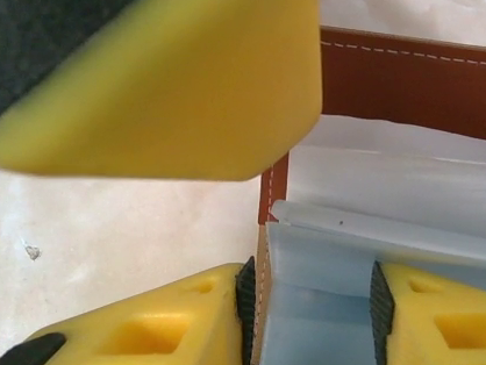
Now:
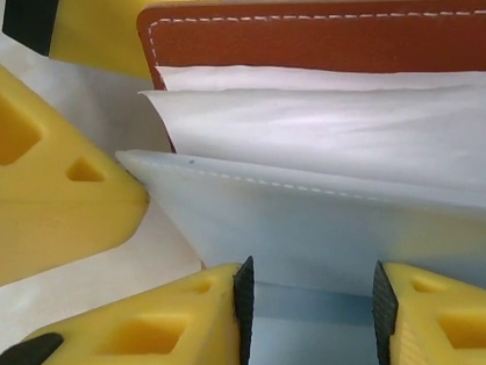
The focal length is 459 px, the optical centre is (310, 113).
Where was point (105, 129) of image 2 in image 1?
hidden
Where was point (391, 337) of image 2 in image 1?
on the gripper
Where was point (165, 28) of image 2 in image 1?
moved
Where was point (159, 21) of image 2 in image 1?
moved
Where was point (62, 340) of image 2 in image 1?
on the gripper
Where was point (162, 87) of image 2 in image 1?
moved
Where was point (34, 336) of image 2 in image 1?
on the gripper
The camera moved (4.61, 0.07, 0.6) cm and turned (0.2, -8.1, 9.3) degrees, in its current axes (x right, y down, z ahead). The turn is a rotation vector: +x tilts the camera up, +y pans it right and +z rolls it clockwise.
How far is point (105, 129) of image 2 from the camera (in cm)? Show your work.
Match in image 1: hidden, so can't triangulate
Depth ≈ 16.9 cm
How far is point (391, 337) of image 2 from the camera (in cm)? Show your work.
Match in image 1: it moves with the camera, so can't triangulate
Depth ≈ 8.3 cm
